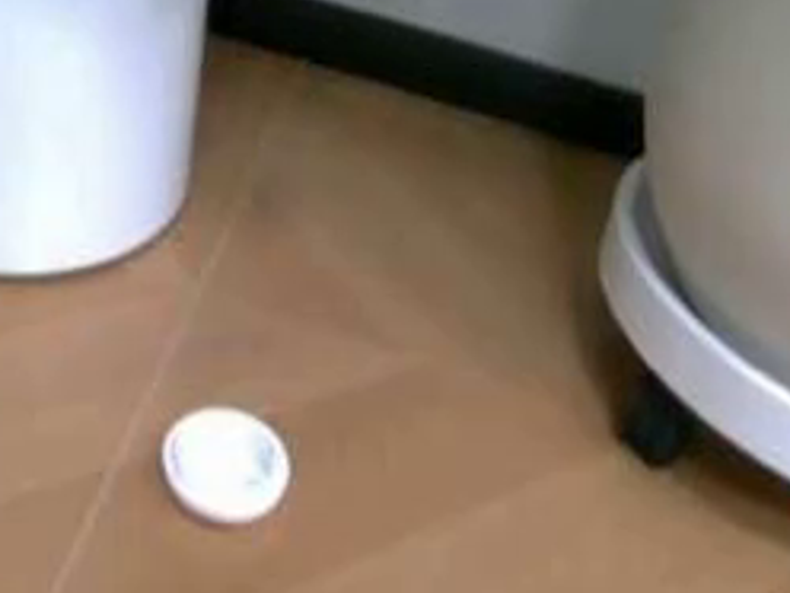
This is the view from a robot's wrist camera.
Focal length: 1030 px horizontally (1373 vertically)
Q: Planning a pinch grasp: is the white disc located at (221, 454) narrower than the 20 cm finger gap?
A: yes
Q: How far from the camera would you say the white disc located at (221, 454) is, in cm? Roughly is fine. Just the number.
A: 76
